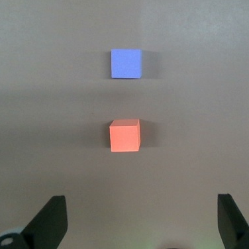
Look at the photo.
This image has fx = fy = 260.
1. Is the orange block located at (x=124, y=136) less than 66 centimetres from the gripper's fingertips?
Yes.
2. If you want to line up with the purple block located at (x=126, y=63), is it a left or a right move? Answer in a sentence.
Relative to the end effector, the purple block located at (x=126, y=63) falls on the left.
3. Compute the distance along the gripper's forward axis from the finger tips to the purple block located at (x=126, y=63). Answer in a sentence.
To be level with the purple block located at (x=126, y=63), the gripper must still advance 0.386 metres.
